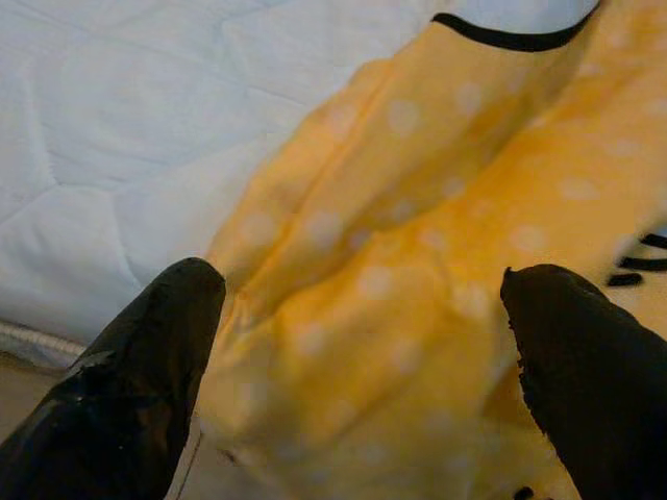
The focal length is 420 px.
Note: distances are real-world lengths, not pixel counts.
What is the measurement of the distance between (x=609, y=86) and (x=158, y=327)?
180 millimetres

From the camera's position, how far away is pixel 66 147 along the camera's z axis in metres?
0.20

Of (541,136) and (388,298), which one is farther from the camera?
(541,136)

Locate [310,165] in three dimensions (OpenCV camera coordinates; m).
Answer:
(-0.007, -0.024, 0.125)

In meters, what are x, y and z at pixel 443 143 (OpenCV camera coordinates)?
(0.034, -0.032, 0.131)

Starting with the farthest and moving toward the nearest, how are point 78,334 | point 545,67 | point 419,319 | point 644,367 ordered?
1. point 78,334
2. point 545,67
3. point 419,319
4. point 644,367

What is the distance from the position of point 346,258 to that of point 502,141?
0.07 m

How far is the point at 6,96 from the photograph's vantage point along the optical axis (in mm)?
218

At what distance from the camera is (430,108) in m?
0.13

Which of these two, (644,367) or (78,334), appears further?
(78,334)

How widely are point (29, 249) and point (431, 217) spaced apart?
177 mm

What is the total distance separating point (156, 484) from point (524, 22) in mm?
164

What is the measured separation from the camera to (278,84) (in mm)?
215

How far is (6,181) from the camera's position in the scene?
20.0cm

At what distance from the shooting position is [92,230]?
18.7cm

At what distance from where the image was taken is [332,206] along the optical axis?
0.12 m

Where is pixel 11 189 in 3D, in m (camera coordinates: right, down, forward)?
(-0.153, -0.027, 0.198)

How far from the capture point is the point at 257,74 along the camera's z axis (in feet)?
0.72

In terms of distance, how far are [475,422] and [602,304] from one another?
5.6 cm

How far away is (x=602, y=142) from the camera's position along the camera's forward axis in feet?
0.47

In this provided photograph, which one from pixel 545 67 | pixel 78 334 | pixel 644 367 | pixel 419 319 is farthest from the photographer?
pixel 78 334

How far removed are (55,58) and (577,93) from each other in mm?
259
